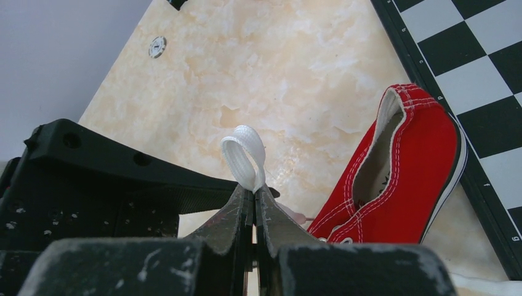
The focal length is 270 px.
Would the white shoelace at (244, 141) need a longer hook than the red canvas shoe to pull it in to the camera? No
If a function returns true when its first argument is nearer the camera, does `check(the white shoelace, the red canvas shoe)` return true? Yes
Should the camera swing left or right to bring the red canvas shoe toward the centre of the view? Right
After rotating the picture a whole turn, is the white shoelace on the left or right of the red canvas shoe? Left
